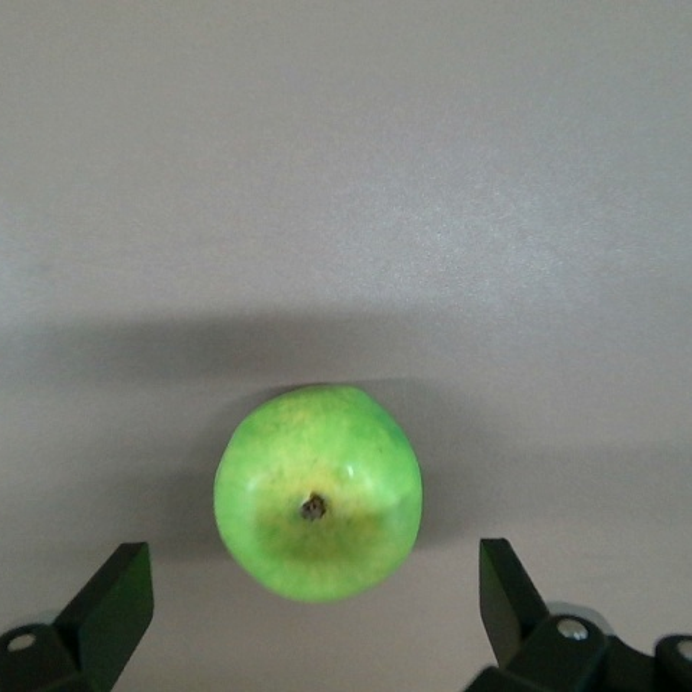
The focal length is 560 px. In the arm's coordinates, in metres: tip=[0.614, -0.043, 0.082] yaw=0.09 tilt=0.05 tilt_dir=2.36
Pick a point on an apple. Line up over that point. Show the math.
Apple: pixel (317, 490)
Where the gripper would land: (321, 522)
Gap right in the image ≈ -0.001 m
Gap up in the image ≈ 0.011 m
Image right, in the arm's axes = (cos(yaw), sin(yaw)) = (cos(0.09), sin(0.09)) = (0.996, 0.090)
Image up, in the arm's axes = (-sin(yaw), cos(yaw)) = (-0.090, 0.996)
Move = gap right · image right + gap up · image up = -0.001 · (0.996, 0.090) + 0.011 · (-0.090, 0.996) = (-0.002, 0.011) m
New position = tip + move = (0.614, -0.043) + (-0.002, 0.011) = (0.612, -0.032) m
Length of the move = √((-0.002)² + 0.011²) = 0.011 m
Already lined up (within 0.02 m)? 0.011 < 0.02, so yes
